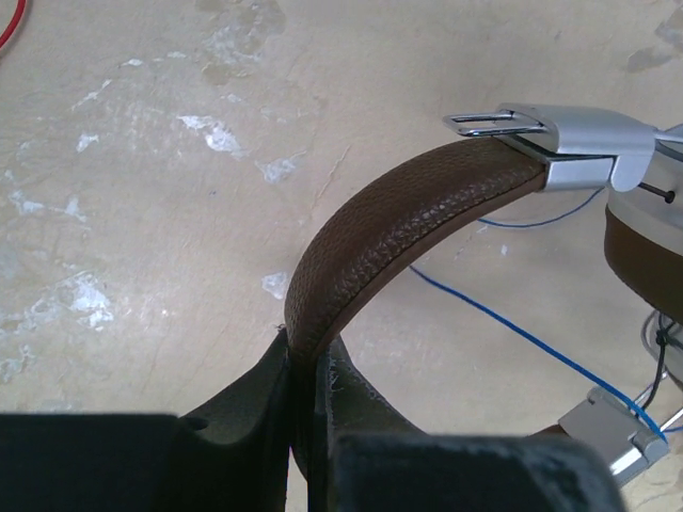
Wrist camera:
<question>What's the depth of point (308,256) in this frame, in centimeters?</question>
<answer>The camera is 12.0 centimeters from point (308,256).</answer>
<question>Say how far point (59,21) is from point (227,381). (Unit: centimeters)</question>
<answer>I'd say 22.4 centimeters.</answer>
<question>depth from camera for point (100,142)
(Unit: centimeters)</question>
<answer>Its depth is about 25.4 centimeters.</answer>
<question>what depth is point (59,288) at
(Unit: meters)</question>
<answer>Looks like 0.265 meters.</answer>
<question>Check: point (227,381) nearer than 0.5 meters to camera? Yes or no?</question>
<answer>yes</answer>
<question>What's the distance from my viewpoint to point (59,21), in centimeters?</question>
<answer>Maybe 24.0 centimeters.</answer>
